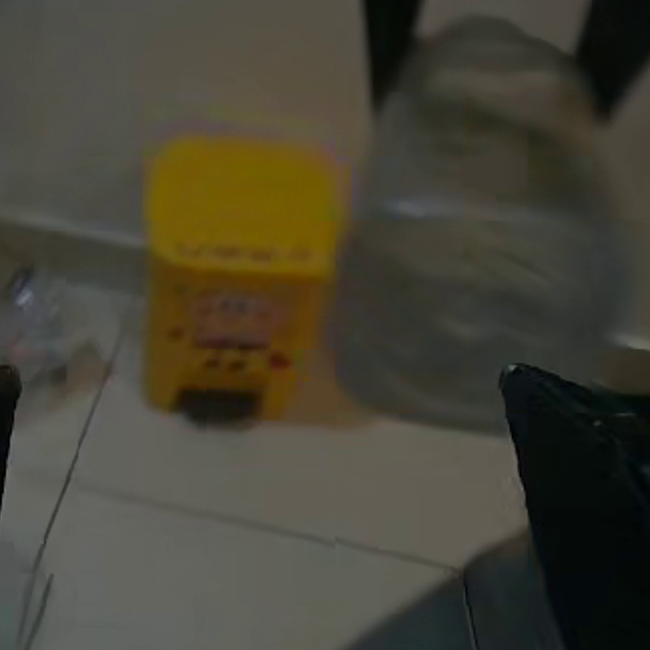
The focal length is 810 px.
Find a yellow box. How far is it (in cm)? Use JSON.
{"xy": [243, 267], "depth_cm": 86.5}
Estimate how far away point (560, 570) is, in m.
0.09
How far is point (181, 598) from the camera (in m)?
0.87
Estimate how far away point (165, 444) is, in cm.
100.2
